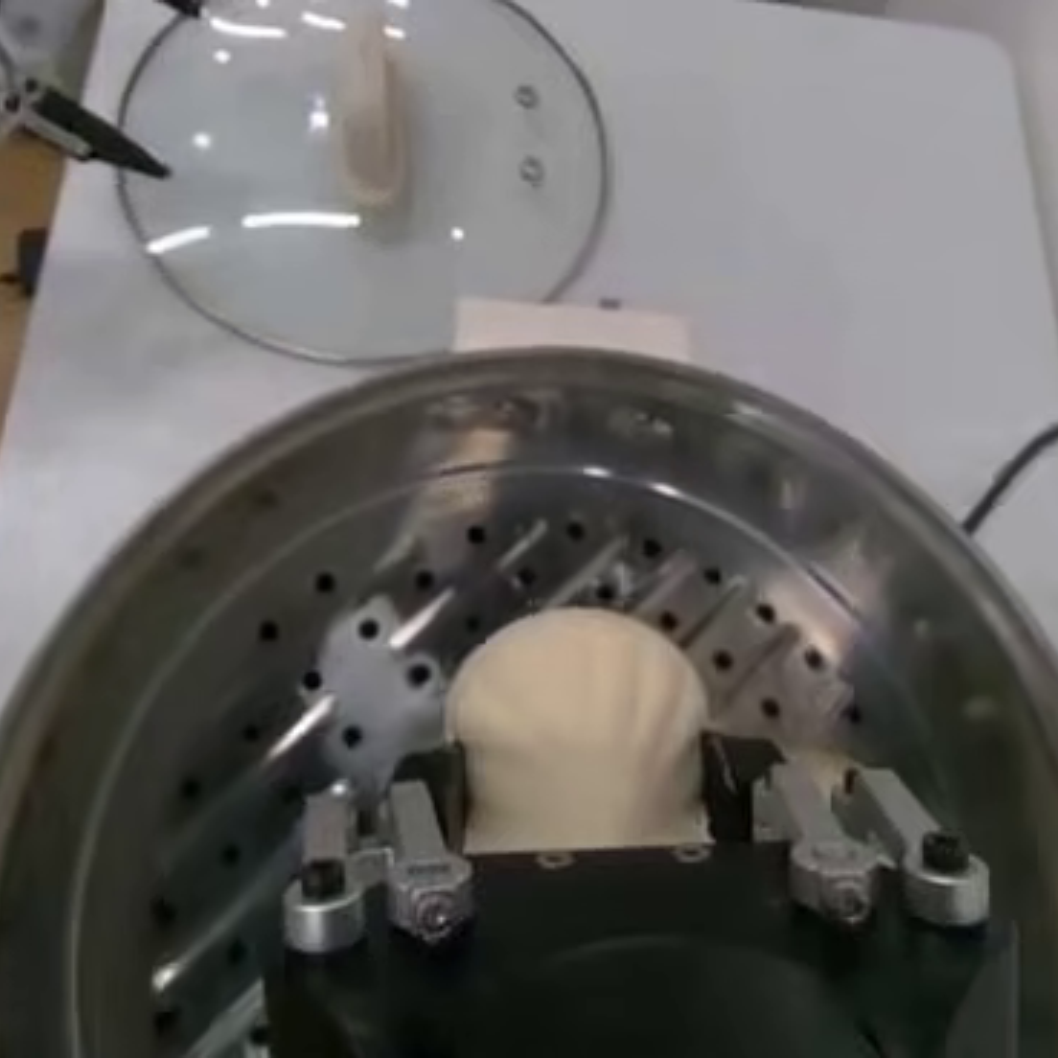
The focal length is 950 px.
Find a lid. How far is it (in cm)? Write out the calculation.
Location: (375, 130)
Edge pixels: (122, 179), (605, 179)
Apparent span = 605 − 122 = 483 px
Physical span ≈ 27.0 cm
Distance from the camera = focal length × physical span ÷ apparent span = 950 × 27.0 ÷ 483 = 53.1 cm
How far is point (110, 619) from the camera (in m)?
0.239
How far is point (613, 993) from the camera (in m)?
0.131
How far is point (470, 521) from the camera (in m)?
0.331
